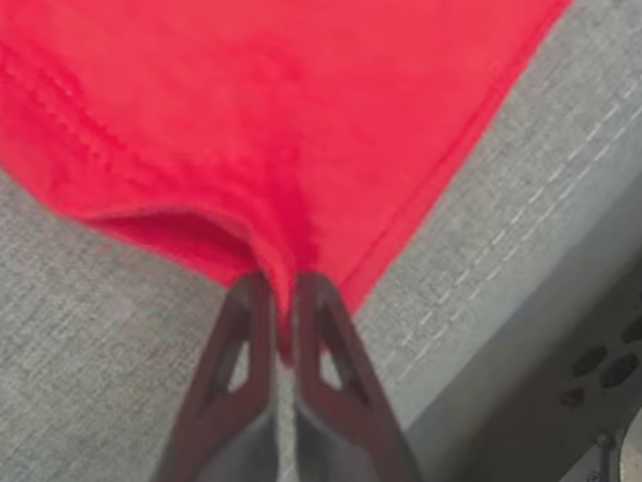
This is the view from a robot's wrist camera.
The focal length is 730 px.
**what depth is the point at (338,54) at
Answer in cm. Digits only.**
13.3

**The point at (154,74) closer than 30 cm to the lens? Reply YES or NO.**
YES.

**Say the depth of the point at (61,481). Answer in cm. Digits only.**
13.7

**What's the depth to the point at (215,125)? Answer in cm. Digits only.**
12.7

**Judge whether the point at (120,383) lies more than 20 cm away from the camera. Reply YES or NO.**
NO.

